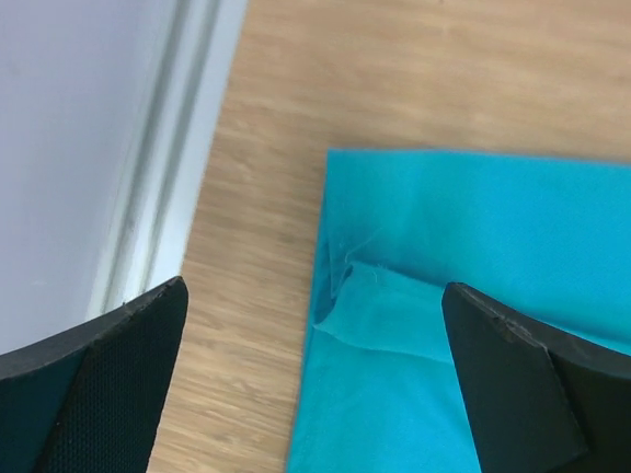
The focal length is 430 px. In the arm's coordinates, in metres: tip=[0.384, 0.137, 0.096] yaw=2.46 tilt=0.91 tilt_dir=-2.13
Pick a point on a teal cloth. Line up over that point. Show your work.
Teal cloth: pixel (566, 240)
Spot straight below the gripper: (343, 275)
Gap right in the picture ~ 0.116 m
Gap up in the picture ~ 0.018 m
Picture right, in the arm's axes = (cos(yaw), sin(yaw)) = (cos(2.46), sin(2.46)) = (-0.777, 0.630)
Picture up, in the arm's axes = (-sin(yaw), cos(yaw)) = (-0.630, -0.777)
Move = gap right * picture right + gap up * picture up = 0.116 * (-0.777, 0.630) + 0.018 * (-0.630, -0.777) = (-0.101, 0.059) m
Target = tip + move = (0.384, 0.137) + (-0.101, 0.059) = (0.283, 0.196) m
Length of the move = sqrt((-0.101)**2 + 0.059**2) = 0.117 m
Lined up to begin with (within 0.02 m)? 0.117 >= 0.02, so no
